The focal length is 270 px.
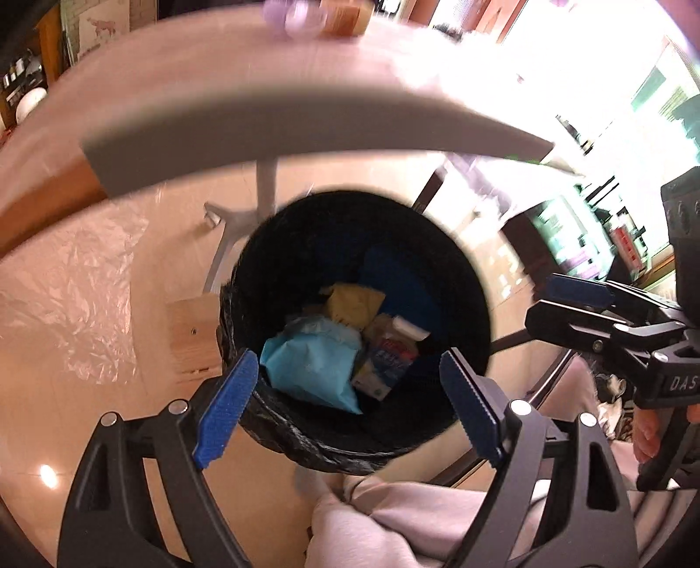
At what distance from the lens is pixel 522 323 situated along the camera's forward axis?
114.5cm

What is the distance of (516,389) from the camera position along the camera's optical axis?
96.7 cm

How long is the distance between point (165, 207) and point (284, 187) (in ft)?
1.689

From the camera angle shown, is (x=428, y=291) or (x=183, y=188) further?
(x=183, y=188)

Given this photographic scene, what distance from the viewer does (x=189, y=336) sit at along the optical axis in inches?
15.89

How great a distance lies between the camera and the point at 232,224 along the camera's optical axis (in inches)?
28.75

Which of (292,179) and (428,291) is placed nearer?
(428,291)

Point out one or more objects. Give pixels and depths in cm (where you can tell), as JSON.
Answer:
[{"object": "black-lined bin", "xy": [463, 279], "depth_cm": 23.4}, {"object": "blue bag", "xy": [313, 372]}, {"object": "medicine box", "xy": [385, 365]}]

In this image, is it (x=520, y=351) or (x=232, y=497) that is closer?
(x=232, y=497)

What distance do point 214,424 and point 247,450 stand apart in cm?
76.7

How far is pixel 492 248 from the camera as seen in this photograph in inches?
51.15

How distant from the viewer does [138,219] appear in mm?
377

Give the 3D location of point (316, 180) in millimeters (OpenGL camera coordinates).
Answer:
(-135, 473, -1120)

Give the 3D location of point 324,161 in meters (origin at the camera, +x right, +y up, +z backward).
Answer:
(-0.111, 0.603, -1.189)

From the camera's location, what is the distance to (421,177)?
52.11 inches

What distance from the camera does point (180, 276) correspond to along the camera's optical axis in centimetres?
79.8

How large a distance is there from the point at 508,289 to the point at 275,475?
1.313m

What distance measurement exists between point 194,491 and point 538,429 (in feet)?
0.283
